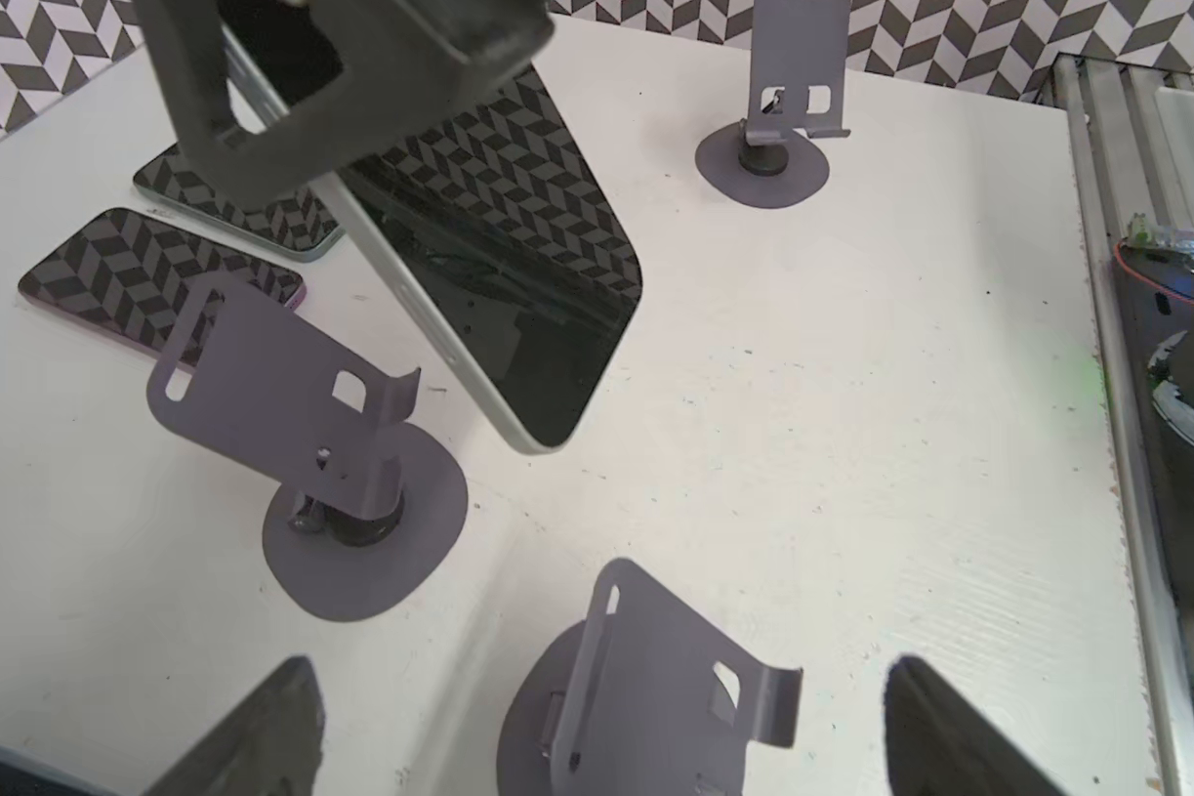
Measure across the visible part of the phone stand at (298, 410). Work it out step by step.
Physical span ≈ 14.0 cm
Edges: (200, 278), (424, 579)
Apparent span = √((424 - 200)² + (579 - 278)²) = 375 px
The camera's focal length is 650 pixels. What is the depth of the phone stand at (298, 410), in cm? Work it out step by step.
Depth = focal length · physical span / apparent span = 650 · 14.0 / 375 = 24.3 cm
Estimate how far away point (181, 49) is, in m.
0.095
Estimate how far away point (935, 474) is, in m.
0.300
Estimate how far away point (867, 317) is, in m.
0.356
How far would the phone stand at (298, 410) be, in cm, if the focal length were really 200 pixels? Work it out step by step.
Depth = focal length · physical span / apparent span = 200 · 14.0 / 375 = 7.5 cm
